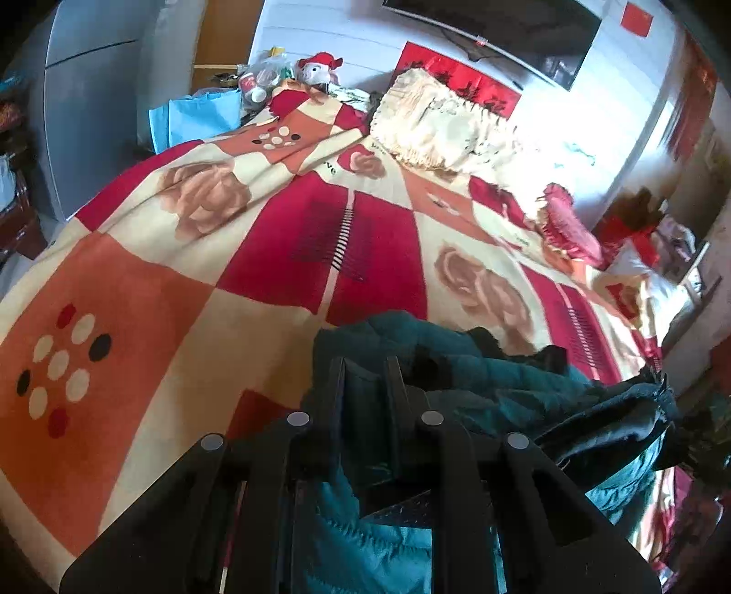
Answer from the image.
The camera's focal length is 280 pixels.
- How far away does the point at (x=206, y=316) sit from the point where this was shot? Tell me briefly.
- Somewhere near 25.6 centimetres.
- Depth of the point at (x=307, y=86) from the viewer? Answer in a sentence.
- The camera is 67.4 centimetres from the point at (x=307, y=86).
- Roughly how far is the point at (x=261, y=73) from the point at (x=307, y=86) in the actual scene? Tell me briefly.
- Roughly 21.0 centimetres.
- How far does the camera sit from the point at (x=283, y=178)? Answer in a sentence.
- The point at (x=283, y=178) sits about 45.9 centimetres away.
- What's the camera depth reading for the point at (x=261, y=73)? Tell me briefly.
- Approximately 68.5 centimetres.
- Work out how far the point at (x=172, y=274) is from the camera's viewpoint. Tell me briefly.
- 27.0 centimetres or so.
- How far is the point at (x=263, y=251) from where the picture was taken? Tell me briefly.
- Approximately 33.6 centimetres.
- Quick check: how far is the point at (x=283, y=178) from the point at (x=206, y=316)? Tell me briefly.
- approx 31.0 centimetres
